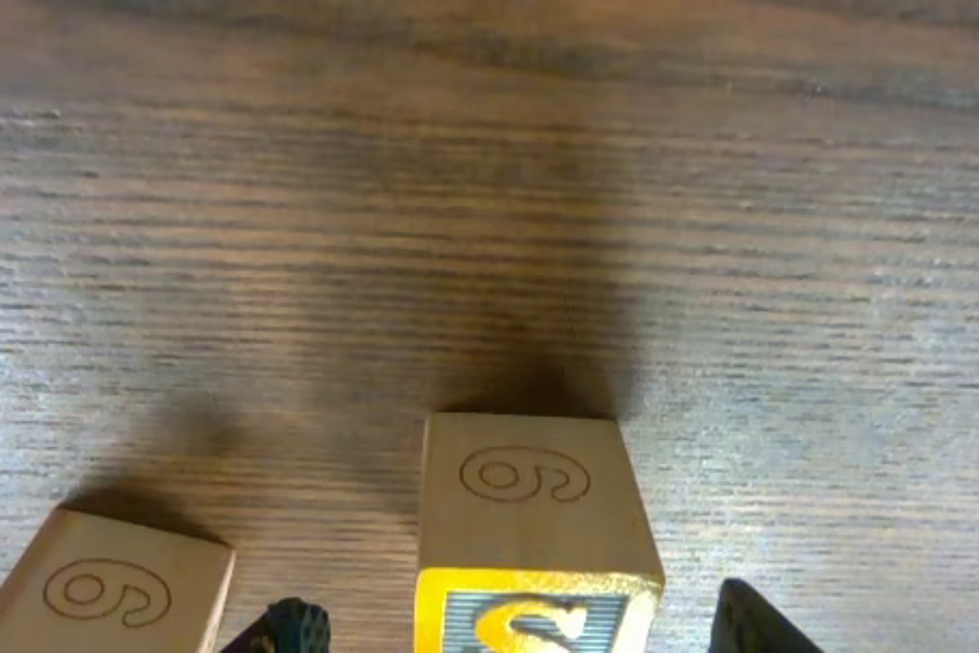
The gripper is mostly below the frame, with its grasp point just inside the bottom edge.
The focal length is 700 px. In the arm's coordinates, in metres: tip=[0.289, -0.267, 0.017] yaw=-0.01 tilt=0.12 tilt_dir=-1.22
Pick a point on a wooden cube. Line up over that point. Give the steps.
Wooden cube: at (539, 561)
Spot straight below the gripper: (487, 635)
Offset right in the picture ≈ 0.007 m
Offset up in the picture ≈ 0.013 m
Picture right, in the arm's axes = (cos(yaw), sin(yaw)) = (cos(-0.01), sin(-0.01)) = (1.000, -0.010)
Picture up, in the arm's axes = (-sin(yaw), cos(yaw)) = (0.010, 1.000)
Move = offset right × picture right + offset up × picture up = 0.007 × (1.000, -0.010) + 0.013 × (0.010, 1.000) = (0.007, 0.013) m
New position = tip + move = (0.289, -0.267) + (0.007, 0.013) = (0.296, -0.254) m
Distance to move = √(0.007² + 0.013²) = 0.015 m
Already lined up (within 0.02 m)? 0.015 < 0.02, so yes
